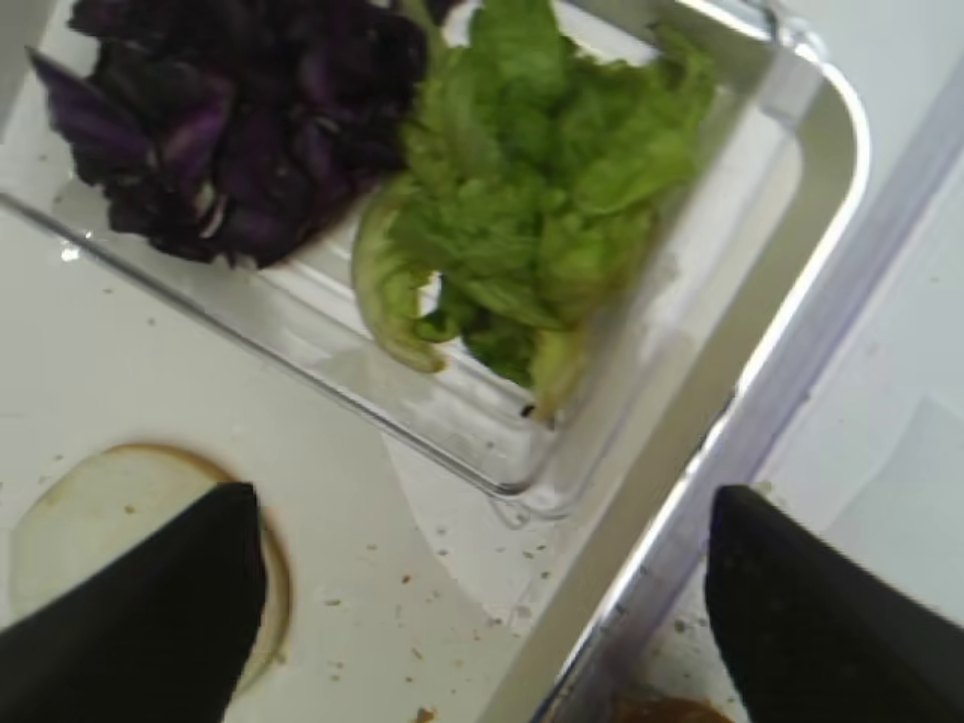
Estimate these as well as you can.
**Is the gripper currently to the right of the tray at pixel (x=292, y=315), so that it must move left? Return a boolean.**
true

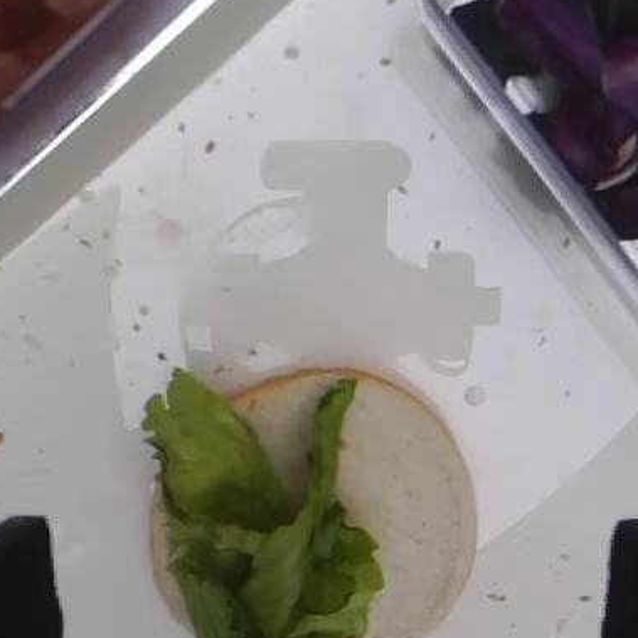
**Is the gripper currently to the right of the green lettuce at pixel (x=281, y=583), so that it must move left? Return a boolean.**
true

